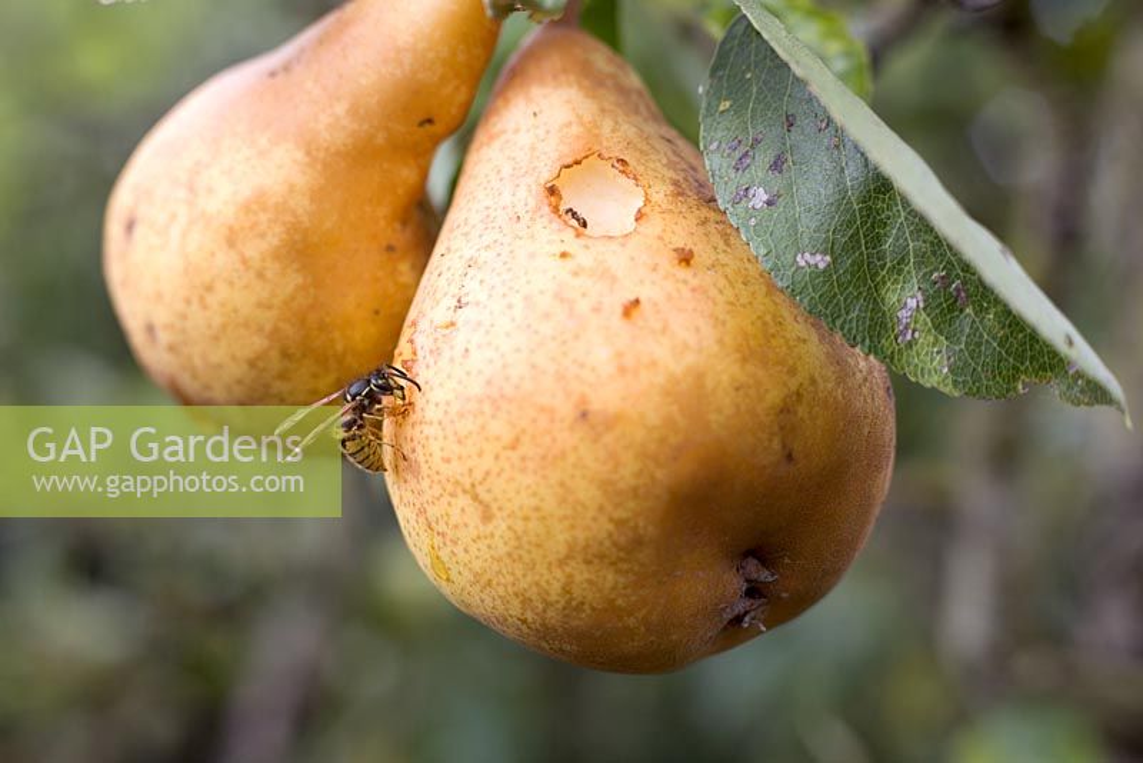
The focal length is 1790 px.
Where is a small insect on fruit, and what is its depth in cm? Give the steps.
Pixel: (360, 416)
Edges: (297, 449), (412, 377)
Span in the image = √((412 − 297)² + (449 − 377)²) = 136 px
Real span ≈ 1.9 cm
Distance = focal length × real span ÷ span in the image = 1790 × 1.9 ÷ 136 = 25.0 cm
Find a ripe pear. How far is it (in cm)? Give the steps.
Pixel: (620, 392)
Edges: (517, 55), (706, 655)
Span in the image = √((706 − 517)² + (655 − 55)²) = 629 px
Real span ≈ 8.4 cm
Distance = focal length × real span ÷ span in the image = 1790 × 8.4 ÷ 629 = 23.9 cm
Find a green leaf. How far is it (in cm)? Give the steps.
Pixel: (876, 229)
Edges: (710, 72), (1125, 412)
Span in the image = √((1125 − 710)² + (412 − 72)²) = 536 px
Real span ≈ 7.2 cm
Distance = focal length × real span ÷ span in the image = 1790 × 7.2 ÷ 536 = 24.0 cm
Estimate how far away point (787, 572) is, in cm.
25.4
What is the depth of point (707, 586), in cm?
24.4
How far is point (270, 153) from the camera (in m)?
0.275
